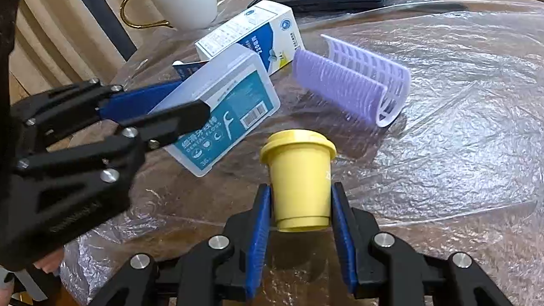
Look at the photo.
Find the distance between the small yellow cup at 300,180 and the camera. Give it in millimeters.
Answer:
104 mm
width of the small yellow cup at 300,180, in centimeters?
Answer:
2.7 cm
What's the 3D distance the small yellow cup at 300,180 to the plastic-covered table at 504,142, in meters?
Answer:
0.124 m
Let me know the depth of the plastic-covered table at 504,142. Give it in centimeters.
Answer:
11.9 cm
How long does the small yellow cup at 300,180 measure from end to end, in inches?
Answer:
1.7 in
